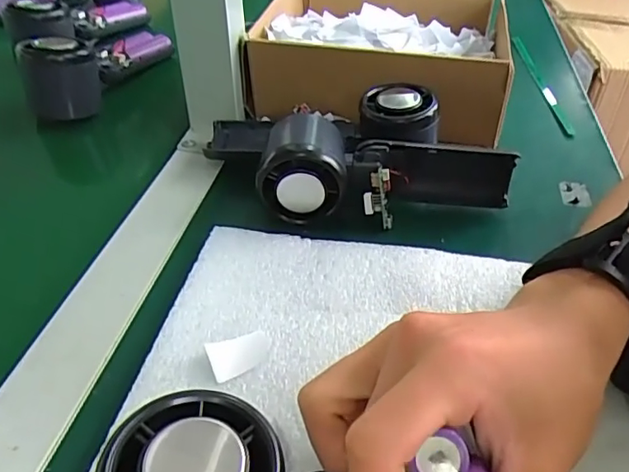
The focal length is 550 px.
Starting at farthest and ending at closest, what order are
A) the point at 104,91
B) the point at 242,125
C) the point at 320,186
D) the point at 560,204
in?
the point at 104,91 > the point at 242,125 > the point at 560,204 > the point at 320,186

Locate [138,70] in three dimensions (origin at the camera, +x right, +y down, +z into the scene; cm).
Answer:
(-16.0, -15.1, 51.5)

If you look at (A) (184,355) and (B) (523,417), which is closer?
(B) (523,417)

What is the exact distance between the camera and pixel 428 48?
0.456m

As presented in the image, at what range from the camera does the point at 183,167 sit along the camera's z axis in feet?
1.370

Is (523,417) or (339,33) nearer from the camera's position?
(523,417)

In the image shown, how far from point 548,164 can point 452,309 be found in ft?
0.629

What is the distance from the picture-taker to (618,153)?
0.795 metres

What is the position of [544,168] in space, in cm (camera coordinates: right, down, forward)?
(17.8, -5.2, 41.4)

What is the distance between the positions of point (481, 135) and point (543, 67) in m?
0.240

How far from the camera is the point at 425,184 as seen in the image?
0.361m

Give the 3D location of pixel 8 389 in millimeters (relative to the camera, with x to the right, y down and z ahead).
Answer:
(-139, 70, 267)

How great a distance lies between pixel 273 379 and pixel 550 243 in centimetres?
20.7

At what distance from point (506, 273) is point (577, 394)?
0.126m

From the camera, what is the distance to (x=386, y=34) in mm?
442

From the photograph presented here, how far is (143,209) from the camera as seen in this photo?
1.208ft

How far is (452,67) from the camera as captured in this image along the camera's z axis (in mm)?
384

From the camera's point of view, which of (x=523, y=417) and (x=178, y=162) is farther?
(x=178, y=162)

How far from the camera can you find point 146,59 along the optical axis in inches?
20.63

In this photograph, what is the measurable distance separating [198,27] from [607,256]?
0.304 metres

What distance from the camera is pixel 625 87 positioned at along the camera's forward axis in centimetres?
74.1

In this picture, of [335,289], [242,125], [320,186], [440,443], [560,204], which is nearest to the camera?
[440,443]

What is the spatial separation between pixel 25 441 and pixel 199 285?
0.103m
